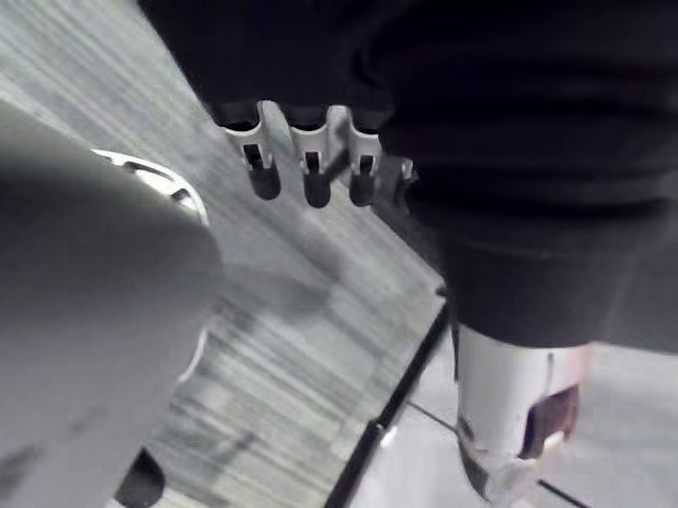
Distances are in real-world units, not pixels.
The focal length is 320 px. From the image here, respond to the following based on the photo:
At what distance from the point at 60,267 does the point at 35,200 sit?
0.077 feet

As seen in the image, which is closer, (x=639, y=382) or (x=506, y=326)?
(x=506, y=326)

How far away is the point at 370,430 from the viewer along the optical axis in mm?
755

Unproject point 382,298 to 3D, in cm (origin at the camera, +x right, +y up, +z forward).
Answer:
(8.1, -8.9, 78.3)

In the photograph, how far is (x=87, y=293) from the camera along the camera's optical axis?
0.394 feet

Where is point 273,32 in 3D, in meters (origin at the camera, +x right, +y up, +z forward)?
(-0.016, 0.048, 0.067)

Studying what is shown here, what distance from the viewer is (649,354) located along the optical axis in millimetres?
440

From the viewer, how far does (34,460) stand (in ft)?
0.400

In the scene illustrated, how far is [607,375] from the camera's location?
465mm

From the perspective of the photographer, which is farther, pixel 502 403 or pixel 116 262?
pixel 116 262

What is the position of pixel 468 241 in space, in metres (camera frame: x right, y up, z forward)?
(0.023, 0.004, 0.063)

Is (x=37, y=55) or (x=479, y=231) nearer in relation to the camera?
(x=479, y=231)

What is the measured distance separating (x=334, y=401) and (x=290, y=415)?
0.100 meters

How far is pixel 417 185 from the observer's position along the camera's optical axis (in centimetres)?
7.1

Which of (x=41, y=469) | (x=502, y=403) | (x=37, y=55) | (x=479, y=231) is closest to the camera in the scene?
(x=479, y=231)

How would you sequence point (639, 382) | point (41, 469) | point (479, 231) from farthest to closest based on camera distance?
point (639, 382) > point (41, 469) > point (479, 231)

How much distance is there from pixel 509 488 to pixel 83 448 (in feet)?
0.583

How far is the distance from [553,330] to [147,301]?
16.0 cm

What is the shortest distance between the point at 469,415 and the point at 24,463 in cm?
16.3

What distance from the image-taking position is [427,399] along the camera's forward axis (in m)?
0.692

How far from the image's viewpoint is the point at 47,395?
4.44 inches

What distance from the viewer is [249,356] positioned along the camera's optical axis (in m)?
0.657

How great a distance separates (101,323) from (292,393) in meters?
0.620
